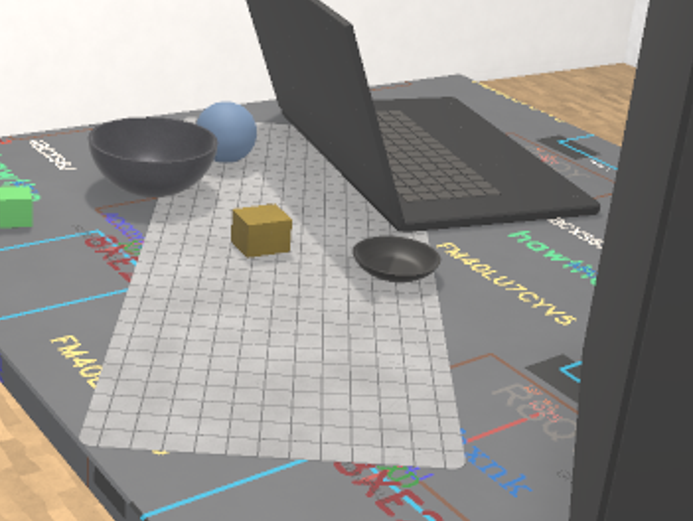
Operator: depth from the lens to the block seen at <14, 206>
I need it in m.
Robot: 1.14 m
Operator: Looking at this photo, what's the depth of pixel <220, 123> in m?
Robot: 1.29 m
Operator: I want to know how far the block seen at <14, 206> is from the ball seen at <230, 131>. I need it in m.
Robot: 0.26 m
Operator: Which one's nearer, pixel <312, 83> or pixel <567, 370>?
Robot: pixel <567, 370>
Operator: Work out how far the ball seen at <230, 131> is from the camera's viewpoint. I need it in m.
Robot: 1.29 m
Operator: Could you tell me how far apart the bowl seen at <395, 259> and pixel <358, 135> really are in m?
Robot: 0.14 m
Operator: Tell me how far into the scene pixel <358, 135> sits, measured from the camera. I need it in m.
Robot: 1.20 m
